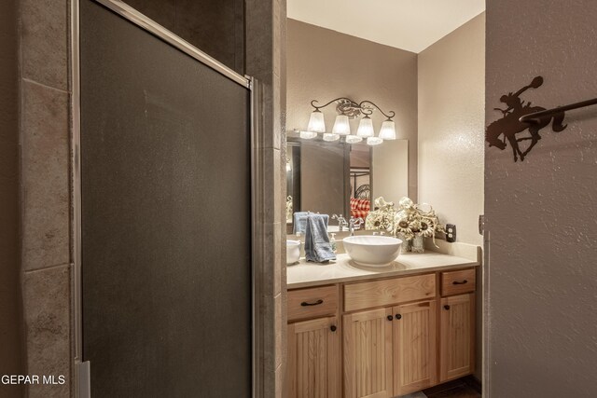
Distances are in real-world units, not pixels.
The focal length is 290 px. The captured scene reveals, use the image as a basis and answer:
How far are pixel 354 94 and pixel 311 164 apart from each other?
68cm

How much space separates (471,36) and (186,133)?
2.20 meters

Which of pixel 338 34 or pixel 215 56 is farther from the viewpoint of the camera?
pixel 338 34

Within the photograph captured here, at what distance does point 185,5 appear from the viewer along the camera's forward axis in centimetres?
125

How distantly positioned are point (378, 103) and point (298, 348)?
6.33 ft

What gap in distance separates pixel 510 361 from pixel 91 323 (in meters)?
1.00

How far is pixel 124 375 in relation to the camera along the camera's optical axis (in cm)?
66

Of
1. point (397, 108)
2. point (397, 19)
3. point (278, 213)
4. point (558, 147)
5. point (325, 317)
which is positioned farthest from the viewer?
point (397, 108)

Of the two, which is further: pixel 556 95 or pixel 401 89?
pixel 401 89

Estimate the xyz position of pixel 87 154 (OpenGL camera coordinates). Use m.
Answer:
(-0.42, 0.09, -0.57)

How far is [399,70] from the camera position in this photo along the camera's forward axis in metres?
2.47

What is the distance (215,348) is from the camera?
37.0 inches

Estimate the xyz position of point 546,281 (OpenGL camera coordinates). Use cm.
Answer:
(58, -19, -68)

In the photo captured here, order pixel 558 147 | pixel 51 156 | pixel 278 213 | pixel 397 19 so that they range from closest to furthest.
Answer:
1. pixel 51 156
2. pixel 558 147
3. pixel 278 213
4. pixel 397 19

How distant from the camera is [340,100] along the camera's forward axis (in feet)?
7.47

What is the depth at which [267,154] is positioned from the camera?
1.11 m

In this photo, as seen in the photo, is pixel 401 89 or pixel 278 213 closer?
pixel 278 213

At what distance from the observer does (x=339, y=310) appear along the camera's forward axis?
1.63 meters

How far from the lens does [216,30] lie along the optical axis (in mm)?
1212

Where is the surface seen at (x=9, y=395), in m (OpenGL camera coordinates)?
(-0.45, -0.31, -0.45)

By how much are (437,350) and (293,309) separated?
1.07 meters

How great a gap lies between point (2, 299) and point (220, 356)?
0.67m

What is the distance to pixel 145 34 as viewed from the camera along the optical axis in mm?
689
